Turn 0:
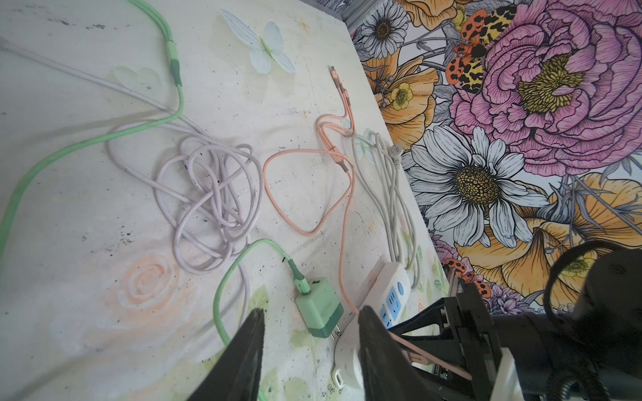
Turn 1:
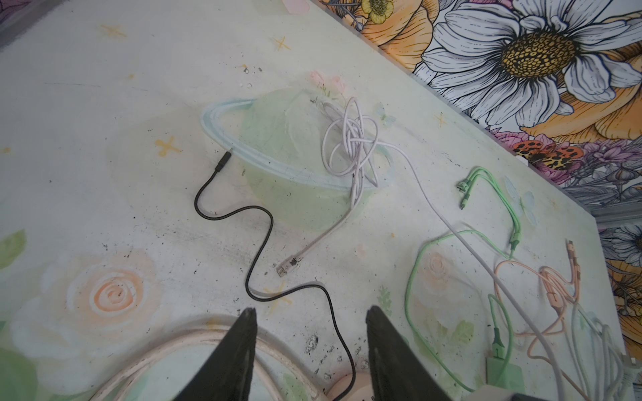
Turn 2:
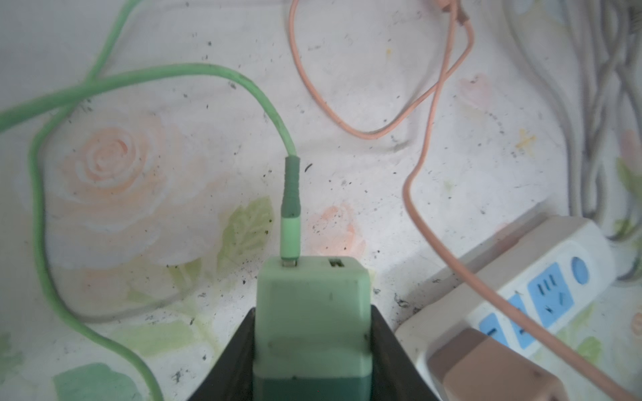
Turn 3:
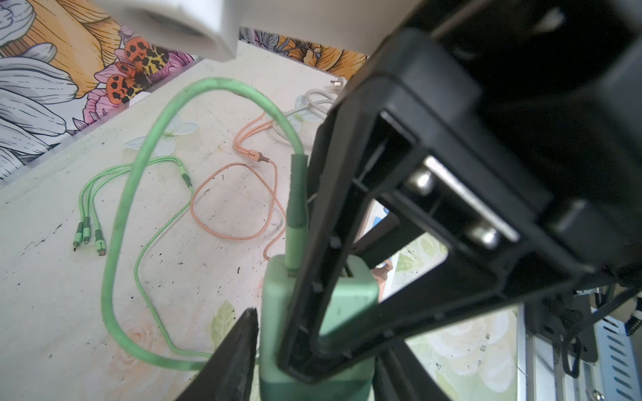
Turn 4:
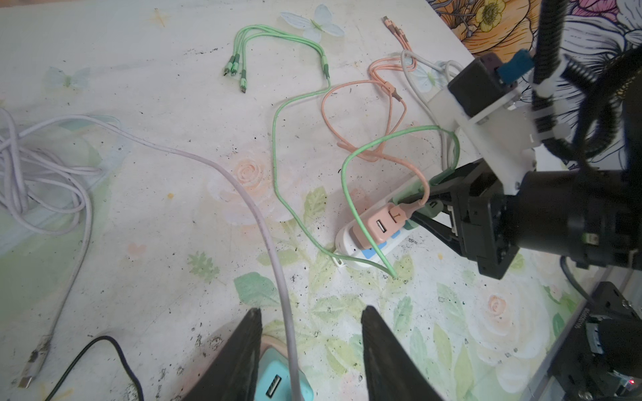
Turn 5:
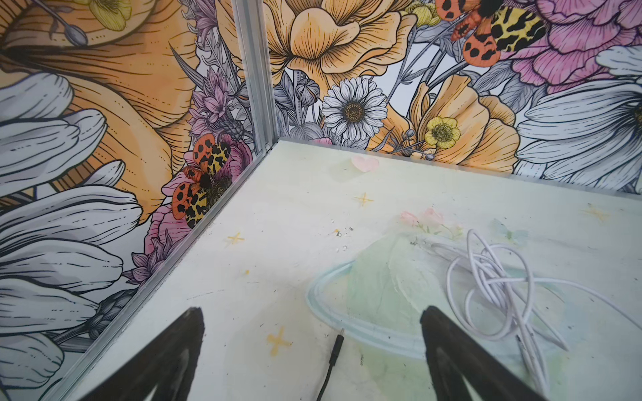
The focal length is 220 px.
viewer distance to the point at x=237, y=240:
30.0 cm
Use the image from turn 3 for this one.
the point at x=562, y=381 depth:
25.1 cm
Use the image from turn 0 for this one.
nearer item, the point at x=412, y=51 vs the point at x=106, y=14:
The point at x=106, y=14
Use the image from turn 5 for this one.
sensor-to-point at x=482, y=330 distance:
21.9 cm
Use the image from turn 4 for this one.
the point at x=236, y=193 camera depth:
27.1 cm
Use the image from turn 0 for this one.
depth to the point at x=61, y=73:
16.1 cm
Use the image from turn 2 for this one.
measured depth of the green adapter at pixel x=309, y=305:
7.5 cm
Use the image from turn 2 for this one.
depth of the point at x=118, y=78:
14.3 cm
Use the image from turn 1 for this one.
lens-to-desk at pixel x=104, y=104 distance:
22.2 cm
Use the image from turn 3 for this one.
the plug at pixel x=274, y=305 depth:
7.2 cm
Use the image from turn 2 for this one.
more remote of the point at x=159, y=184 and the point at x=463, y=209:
The point at x=463, y=209
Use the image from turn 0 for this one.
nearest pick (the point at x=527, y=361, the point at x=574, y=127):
The point at x=527, y=361
